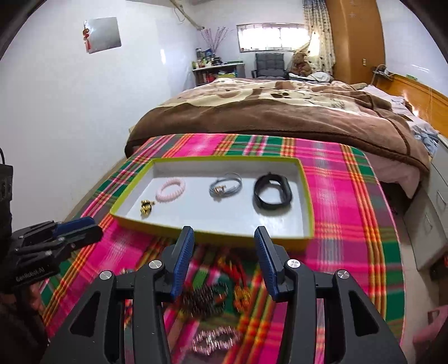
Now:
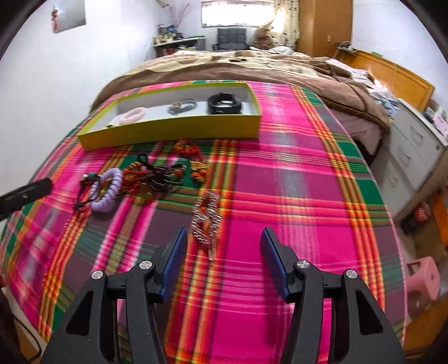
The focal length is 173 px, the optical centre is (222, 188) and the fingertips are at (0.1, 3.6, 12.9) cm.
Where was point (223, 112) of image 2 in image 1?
[272, 208]
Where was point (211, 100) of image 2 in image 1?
[258, 184]
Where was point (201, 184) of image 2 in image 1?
[241, 312]
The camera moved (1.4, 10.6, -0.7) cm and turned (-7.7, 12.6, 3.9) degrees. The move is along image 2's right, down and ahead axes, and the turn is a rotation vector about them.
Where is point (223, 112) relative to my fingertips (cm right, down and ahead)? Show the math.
Same point in image 1: (272, 208)
Lens distortion: too large to triangulate
Depth ≈ 24.2 cm
Right of the camera ≈ 0.1 cm
Down from the camera ≈ -11.4 cm
Offset = (right, down, depth) - fingertips = (0.1, -11.4, 24.2) - (0.1, 3.6, 12.9) = (0.0, -15.0, 11.3) cm
Between the fingers? no
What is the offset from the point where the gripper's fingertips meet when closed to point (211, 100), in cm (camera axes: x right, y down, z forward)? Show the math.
Same point in image 1: (258, 184)
Lens distortion: too large to triangulate
Depth ≈ 26.0 cm
Right of the camera ≈ -1.8 cm
Down from the camera ≈ -14.6 cm
Offset = (right, down, depth) - fingertips = (-1.8, -14.6, 26.0) - (0.1, 3.6, 12.9) = (-1.9, -18.2, 13.1) cm
Between the fingers? no
